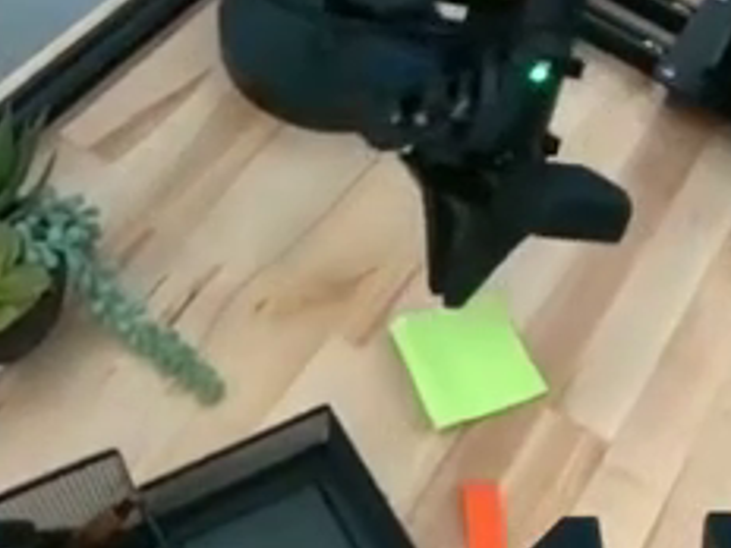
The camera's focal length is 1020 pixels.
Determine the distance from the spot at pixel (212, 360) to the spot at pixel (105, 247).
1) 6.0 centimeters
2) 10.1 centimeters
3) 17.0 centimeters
2)
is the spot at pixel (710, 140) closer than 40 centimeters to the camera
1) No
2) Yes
1)
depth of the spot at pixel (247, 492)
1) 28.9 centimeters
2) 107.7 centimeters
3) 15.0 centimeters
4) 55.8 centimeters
4)
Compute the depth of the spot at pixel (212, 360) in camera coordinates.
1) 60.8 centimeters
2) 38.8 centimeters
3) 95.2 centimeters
1)
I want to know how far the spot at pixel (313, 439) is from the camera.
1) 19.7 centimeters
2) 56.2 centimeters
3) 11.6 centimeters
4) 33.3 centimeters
2)
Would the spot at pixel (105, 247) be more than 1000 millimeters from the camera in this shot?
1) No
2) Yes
1)
